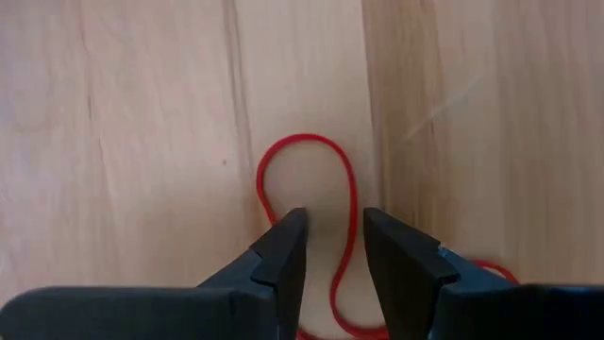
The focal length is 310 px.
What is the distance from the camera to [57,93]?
10.0 centimetres

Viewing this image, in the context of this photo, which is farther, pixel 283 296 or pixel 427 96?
pixel 427 96

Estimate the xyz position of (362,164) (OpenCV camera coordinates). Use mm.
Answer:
(20, -3, 108)

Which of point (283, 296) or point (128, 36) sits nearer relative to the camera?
point (283, 296)

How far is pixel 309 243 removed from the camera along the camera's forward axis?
10.8 centimetres

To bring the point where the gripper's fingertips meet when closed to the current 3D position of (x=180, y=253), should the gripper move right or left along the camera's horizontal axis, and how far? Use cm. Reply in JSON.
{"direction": "left", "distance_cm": 5.3}

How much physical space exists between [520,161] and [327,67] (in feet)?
0.256

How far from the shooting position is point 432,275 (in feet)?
0.202

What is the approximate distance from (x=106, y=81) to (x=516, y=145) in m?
0.145

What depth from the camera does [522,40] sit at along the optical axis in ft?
0.356

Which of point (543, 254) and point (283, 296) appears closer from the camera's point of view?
point (283, 296)

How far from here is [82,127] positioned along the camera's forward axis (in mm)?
101

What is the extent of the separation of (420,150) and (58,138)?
12.4 centimetres

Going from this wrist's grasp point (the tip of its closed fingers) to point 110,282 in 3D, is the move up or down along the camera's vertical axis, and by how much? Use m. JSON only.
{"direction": "down", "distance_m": 0.019}

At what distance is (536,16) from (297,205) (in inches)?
4.28

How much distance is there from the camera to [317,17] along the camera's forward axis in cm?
10.4

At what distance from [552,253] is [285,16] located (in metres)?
0.131

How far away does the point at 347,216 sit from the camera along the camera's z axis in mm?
108

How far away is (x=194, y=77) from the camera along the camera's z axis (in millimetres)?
103

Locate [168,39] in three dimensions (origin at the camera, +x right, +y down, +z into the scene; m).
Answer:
(-0.045, -0.045, 0.101)

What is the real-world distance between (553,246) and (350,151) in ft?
0.280

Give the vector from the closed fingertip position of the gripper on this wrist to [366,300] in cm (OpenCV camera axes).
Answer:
(1.2, 2.7, 0.1)

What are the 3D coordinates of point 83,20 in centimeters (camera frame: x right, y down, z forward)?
(-7.3, -5.0, 9.9)

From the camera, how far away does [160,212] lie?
105 mm

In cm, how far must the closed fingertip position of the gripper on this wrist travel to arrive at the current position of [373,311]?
3.5
